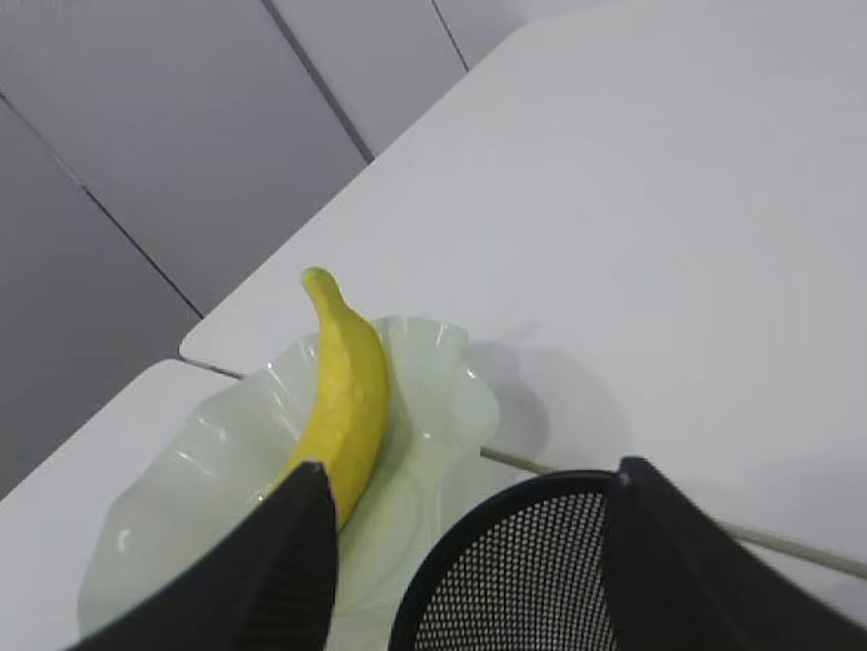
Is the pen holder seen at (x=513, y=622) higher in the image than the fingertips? No.
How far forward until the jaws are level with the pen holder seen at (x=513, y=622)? Looks like 2.2 in.
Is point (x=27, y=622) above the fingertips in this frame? No.
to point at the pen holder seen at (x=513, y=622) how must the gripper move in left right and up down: Move 0.6 in right and 3.6 in down to align with the pen holder seen at (x=513, y=622).
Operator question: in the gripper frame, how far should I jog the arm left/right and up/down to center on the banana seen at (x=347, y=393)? To line the gripper up with the banana seen at (x=347, y=393) in its own frame, it should move 2.3 in left and 4.7 in down.
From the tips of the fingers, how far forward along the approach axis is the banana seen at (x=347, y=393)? The banana seen at (x=347, y=393) is 9.3 in ahead.
